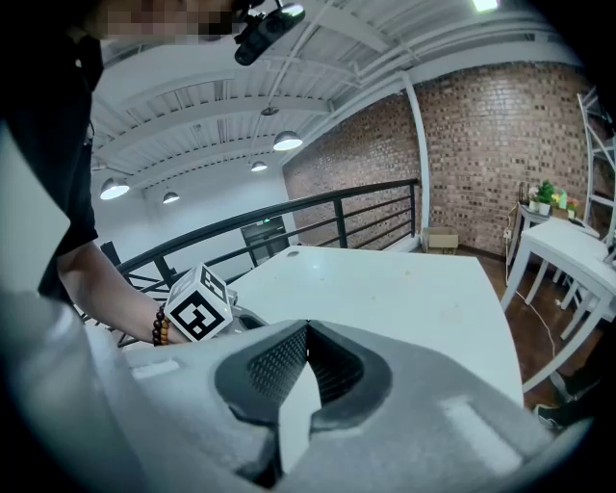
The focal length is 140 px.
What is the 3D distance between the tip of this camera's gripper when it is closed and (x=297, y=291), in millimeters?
316

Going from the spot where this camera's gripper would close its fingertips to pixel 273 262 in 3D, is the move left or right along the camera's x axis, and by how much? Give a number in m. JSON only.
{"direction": "left", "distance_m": 0.152}

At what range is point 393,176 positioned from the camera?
211.3 centimetres

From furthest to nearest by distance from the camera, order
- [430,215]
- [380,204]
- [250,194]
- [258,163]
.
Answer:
[250,194], [258,163], [430,215], [380,204]

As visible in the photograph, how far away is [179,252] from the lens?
412.7 cm

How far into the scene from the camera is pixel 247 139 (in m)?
3.393

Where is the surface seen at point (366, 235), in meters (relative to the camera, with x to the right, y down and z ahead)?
(1.288, -0.317, 3.175)

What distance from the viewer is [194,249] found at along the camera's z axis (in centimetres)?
440.8

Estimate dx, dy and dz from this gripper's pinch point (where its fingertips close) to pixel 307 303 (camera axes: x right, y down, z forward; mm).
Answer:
(2, 85, 252)

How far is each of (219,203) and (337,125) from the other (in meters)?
4.630

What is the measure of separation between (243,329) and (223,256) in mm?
839

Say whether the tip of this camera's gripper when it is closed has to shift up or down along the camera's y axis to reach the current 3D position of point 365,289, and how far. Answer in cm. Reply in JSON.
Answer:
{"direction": "down", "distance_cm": 5.1}

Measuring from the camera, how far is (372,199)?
2.691m

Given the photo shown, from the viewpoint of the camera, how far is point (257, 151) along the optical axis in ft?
15.088

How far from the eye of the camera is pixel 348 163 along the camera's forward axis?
9.222 ft

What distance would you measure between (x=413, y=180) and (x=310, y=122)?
3167 millimetres

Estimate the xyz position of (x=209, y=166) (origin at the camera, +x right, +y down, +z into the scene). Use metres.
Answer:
(-3.619, -3.020, 4.262)

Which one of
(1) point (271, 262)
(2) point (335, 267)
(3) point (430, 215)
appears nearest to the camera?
(2) point (335, 267)

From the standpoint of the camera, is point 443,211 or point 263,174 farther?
point 263,174

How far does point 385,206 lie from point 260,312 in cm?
280.2

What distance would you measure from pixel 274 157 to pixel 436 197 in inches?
227.32

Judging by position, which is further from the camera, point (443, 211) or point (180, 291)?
point (443, 211)

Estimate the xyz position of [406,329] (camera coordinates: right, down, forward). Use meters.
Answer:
(0.181, 0.150, 0.223)

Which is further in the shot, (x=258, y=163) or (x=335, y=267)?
(x=258, y=163)

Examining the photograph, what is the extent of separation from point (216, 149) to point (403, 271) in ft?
15.648

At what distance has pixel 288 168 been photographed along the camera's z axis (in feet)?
17.305

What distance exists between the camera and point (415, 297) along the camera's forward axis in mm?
287
